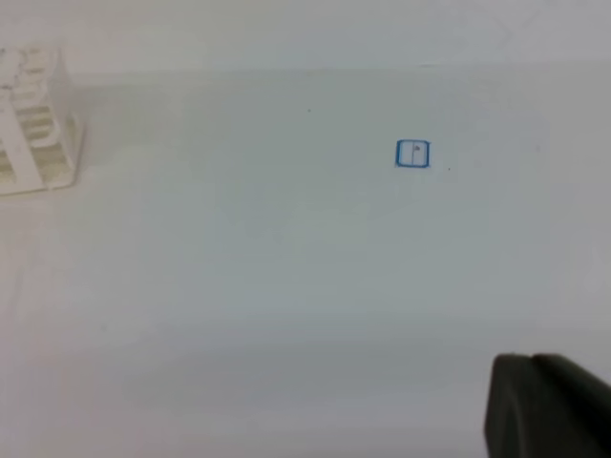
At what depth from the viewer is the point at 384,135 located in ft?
1.598

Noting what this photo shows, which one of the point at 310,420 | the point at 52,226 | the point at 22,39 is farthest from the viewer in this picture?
the point at 22,39

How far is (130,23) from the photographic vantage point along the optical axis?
0.540 meters

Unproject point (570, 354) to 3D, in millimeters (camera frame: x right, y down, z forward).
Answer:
(150, 59, 320)

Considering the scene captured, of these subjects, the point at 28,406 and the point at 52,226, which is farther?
the point at 52,226

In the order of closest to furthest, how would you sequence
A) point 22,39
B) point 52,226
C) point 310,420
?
1. point 310,420
2. point 52,226
3. point 22,39

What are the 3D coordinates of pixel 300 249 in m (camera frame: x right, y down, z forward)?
(0.003, 0.002, 0.377)

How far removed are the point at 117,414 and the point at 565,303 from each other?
0.851ft

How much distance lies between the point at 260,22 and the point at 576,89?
306 mm

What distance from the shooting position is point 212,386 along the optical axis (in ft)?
0.976

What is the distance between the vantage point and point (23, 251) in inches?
14.54

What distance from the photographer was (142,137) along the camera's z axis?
1.551ft

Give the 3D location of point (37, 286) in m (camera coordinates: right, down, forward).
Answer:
(-0.152, 0.024, 0.346)

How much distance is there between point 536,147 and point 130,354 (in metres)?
0.357

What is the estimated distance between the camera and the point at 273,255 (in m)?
0.372

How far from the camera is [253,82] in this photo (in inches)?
21.74

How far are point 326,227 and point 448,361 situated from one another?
0.412 ft

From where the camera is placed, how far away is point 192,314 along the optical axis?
333mm

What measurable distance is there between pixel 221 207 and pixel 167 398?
0.156 metres

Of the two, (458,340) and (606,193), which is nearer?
(458,340)

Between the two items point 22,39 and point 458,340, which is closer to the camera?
point 458,340

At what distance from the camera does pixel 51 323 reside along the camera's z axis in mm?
326
